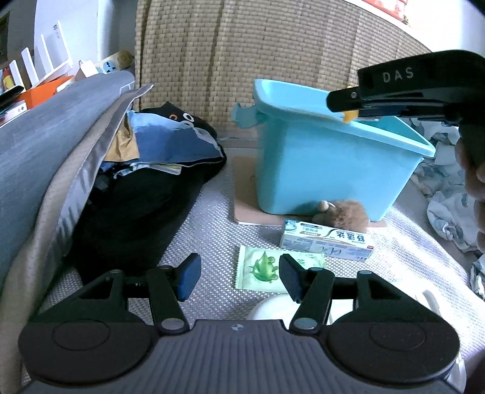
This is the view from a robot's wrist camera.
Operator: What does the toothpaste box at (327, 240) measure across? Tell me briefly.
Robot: 34 millimeters or so.
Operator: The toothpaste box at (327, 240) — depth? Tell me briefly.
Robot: 249 millimeters, roughly.
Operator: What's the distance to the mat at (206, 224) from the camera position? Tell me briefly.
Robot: 284 millimeters or so.
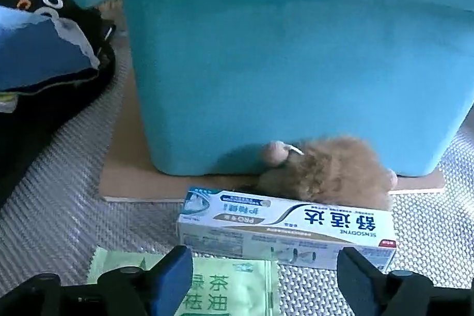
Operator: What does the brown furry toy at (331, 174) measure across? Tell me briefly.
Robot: 38 millimeters or so.
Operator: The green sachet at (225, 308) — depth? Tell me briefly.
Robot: 182 millimeters, roughly.
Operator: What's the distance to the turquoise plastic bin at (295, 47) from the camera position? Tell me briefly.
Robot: 185 millimeters or so.
